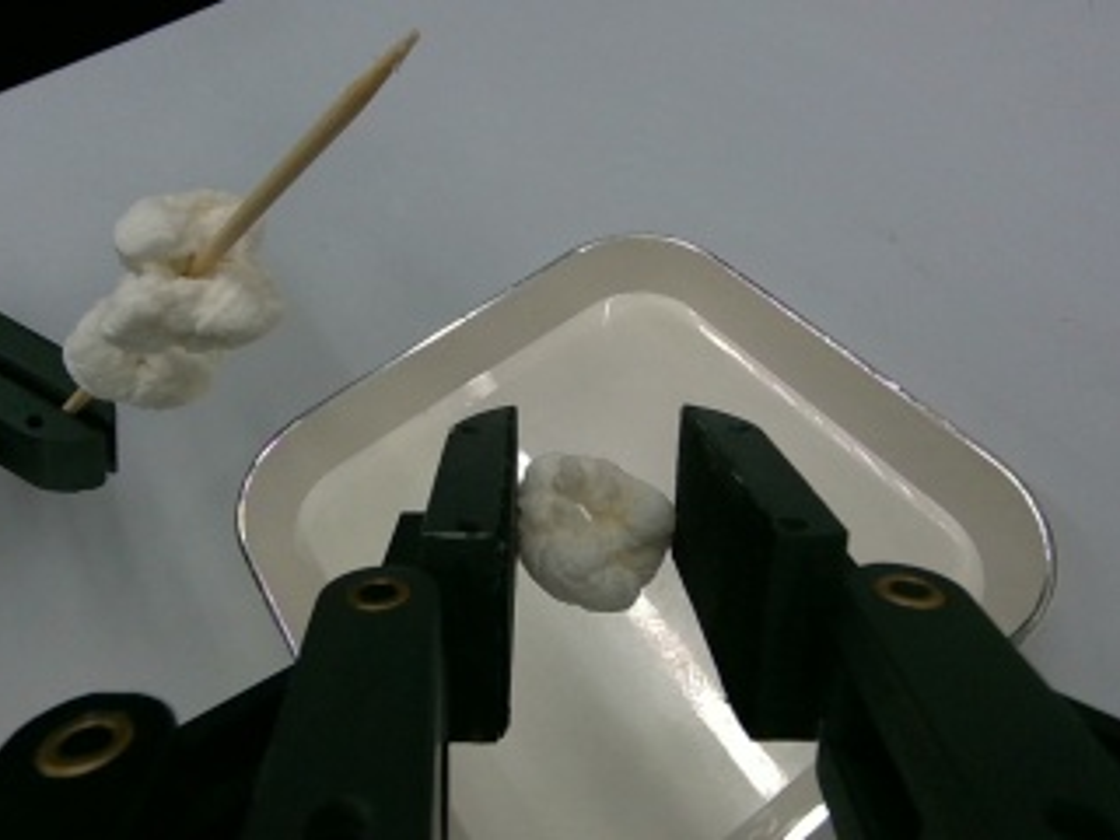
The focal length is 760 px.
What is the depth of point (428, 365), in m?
0.21
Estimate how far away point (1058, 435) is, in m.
0.18
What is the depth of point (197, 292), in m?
0.13
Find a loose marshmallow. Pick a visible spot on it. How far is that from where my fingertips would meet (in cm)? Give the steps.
Where the fingertips would meet: pixel (593, 478), depth ≈ 11.2 cm
Loose marshmallow: pixel (593, 530), depth ≈ 8.7 cm
Ahead = object depth − fingertip depth = 8.7 − 11.2 = -2.5 cm
Right of the fingertips ≈ -0.2 cm
Down from the fingertips ≈ 0.4 cm
Total distance = √(ahead² + right² + down²) = √((-2.5)² + (-0.2)² + 0.4²) = 2.5 cm
